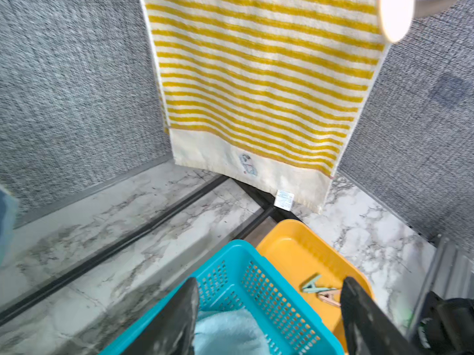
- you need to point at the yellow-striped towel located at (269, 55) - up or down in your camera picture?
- up
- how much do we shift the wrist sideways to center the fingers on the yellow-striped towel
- right 0.004 m
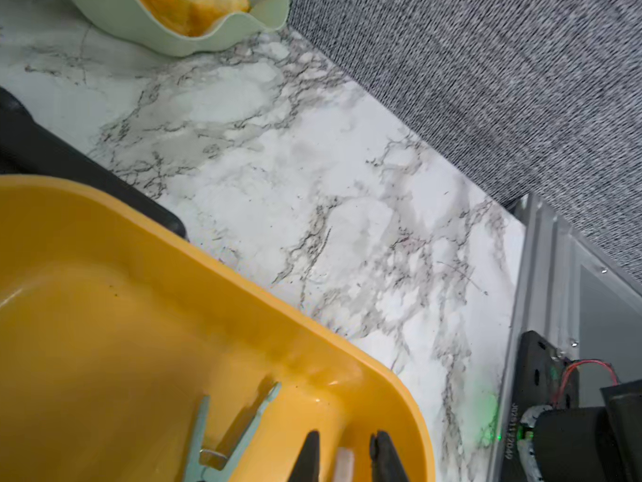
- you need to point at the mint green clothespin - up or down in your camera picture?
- down
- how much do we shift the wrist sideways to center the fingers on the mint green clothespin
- left 0.071 m
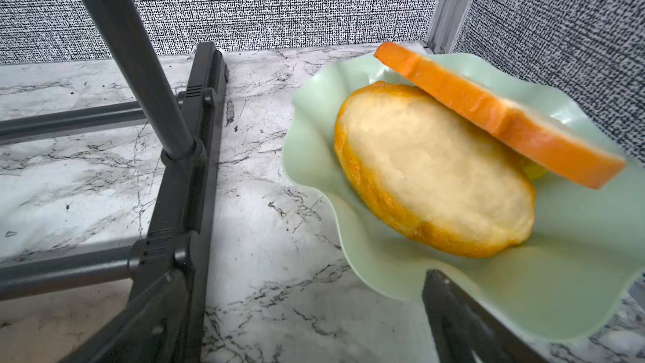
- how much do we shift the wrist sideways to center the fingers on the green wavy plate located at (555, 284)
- right 0.117 m
